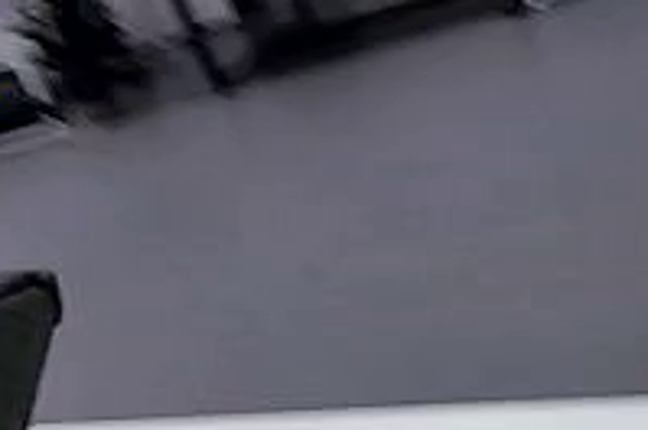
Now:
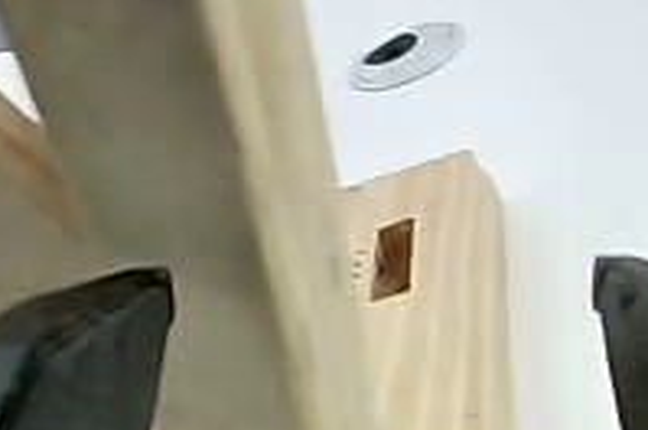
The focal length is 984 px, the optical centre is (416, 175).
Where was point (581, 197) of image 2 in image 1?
out of view
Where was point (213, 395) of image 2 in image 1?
out of view
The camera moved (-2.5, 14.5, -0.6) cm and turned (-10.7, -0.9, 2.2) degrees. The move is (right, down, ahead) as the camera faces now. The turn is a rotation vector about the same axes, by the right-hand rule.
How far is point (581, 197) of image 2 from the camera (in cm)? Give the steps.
Match in image 1: out of view, so can't triangulate
Depth by eye ≈ 30.1 cm
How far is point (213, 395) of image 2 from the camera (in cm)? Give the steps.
Match in image 1: out of view, so can't triangulate
Depth by eye ≈ 10.9 cm
